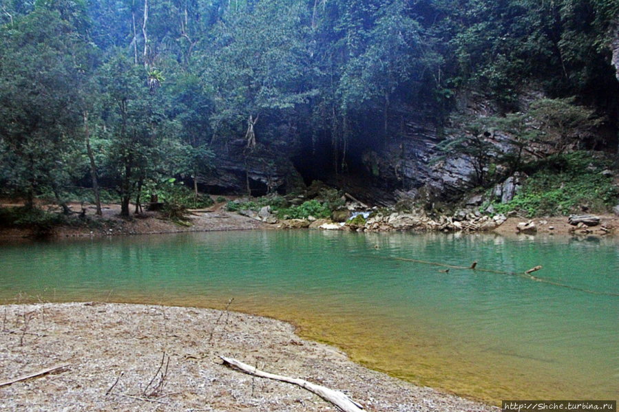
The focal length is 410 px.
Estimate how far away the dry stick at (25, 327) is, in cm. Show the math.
Edges: (28, 312), (22, 346)
True span ≈ 39.8 cm
Span in the image = sqrt((28 - 22)^2 + (346 - 312)^2) = 35 px
Depth = focal length * true span / span in the image = 410 * 39.8 / 35 = 466.2 cm
